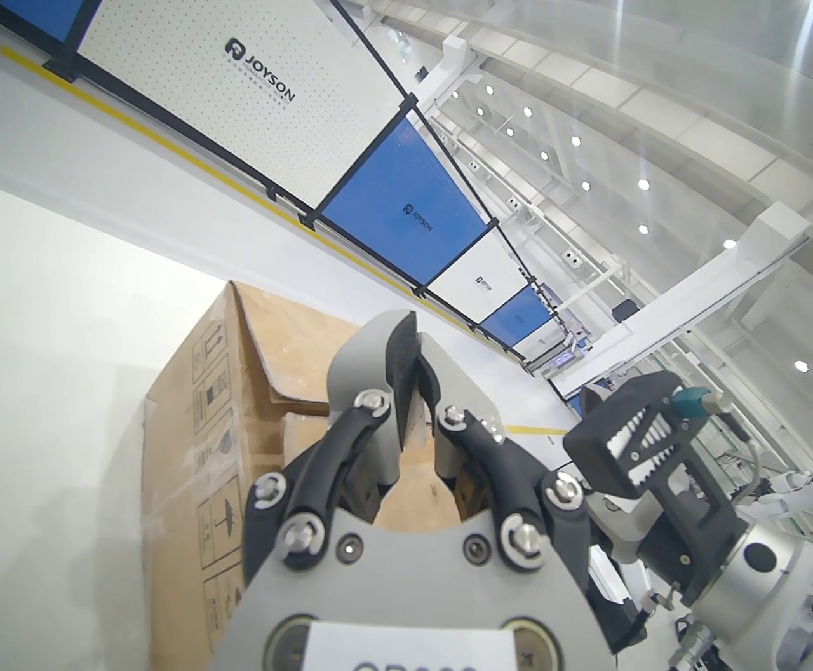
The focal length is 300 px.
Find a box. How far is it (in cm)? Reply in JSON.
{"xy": [238, 401], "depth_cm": 16.6}
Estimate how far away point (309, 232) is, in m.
2.264
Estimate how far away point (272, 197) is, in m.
2.084
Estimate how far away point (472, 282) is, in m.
3.630
